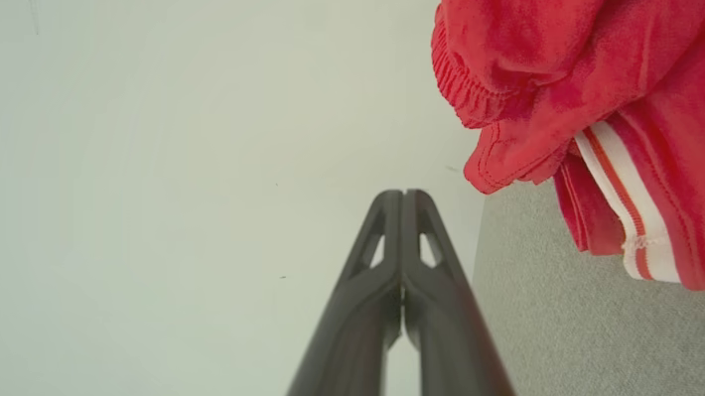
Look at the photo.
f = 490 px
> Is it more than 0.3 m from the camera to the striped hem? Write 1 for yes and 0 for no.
0
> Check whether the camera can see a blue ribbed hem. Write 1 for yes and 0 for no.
0
